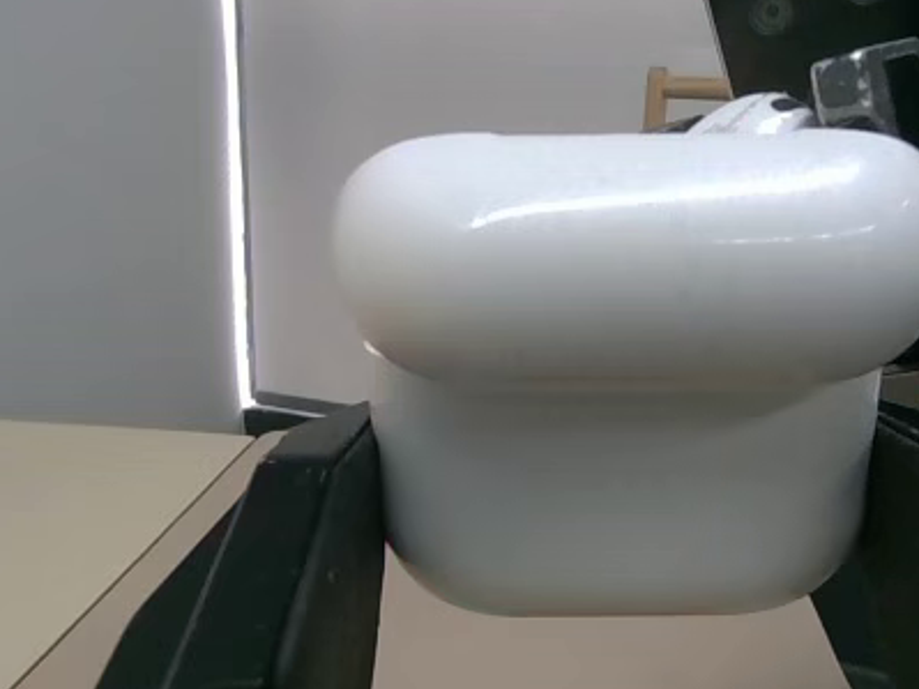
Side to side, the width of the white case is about 1.8 inches.
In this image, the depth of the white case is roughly 3.1 inches.
